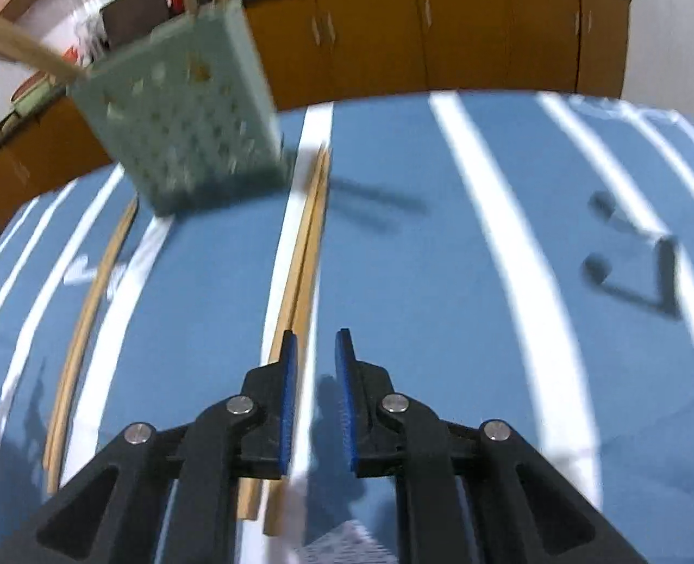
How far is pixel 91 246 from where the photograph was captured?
25.9cm

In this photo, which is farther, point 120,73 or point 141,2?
point 141,2

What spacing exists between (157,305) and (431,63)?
1.385m

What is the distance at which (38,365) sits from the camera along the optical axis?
0.592ft

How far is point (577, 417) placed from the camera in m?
0.120

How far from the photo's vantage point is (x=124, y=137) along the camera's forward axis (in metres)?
0.188

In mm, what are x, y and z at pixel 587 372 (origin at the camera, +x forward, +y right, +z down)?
(130, 121, 47)

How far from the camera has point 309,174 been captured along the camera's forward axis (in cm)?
25.6

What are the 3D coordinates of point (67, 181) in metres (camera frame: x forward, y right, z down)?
(1.299, -1.536, -0.531)

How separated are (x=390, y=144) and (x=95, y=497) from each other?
0.947 ft

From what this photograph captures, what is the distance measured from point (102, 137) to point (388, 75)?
1282 millimetres

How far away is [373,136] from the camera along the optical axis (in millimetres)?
277

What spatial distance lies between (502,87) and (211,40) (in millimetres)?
1507

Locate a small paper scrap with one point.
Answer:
(344, 563)

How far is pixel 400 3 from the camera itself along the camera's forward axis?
91.7cm

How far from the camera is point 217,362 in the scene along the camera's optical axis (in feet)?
0.554

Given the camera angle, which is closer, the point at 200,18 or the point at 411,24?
the point at 200,18
